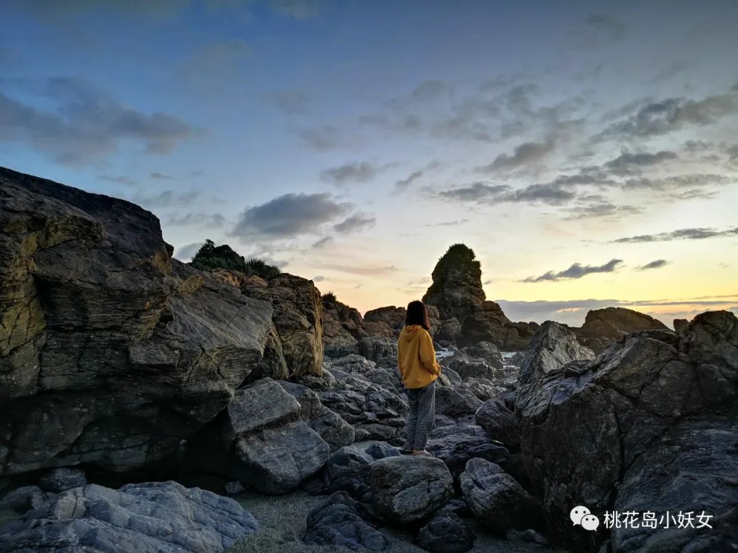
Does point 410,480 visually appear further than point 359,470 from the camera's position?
No

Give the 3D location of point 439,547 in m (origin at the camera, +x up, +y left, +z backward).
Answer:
(-4.15, -1.08, -7.42)

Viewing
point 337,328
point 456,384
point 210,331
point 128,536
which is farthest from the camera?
point 337,328

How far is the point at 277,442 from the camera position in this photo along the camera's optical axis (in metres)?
10.5

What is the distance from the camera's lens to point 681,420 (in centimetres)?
692

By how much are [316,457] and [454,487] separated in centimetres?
298

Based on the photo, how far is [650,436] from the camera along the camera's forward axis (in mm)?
6910

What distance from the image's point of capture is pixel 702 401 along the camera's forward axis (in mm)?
6973

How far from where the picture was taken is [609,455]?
23.0ft

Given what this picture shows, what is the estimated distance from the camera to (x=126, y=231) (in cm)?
1064

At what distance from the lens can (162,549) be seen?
20.6 ft

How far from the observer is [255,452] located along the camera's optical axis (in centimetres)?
1007

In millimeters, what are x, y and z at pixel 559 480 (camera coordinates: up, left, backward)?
(-3148, -2948, -7492)

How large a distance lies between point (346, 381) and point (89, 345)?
1041cm

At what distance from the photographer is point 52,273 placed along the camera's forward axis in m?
8.50

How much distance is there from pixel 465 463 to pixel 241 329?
6.03 metres

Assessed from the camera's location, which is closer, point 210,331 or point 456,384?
point 210,331

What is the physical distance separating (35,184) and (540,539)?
36.7 feet

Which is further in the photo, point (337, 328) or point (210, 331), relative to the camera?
point (337, 328)

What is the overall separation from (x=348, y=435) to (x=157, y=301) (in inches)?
226

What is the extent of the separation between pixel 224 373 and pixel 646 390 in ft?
26.5

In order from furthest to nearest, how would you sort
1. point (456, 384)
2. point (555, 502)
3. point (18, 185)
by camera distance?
point (456, 384)
point (18, 185)
point (555, 502)

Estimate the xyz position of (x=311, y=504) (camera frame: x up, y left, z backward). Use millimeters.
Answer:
(-4347, 1088, -9258)
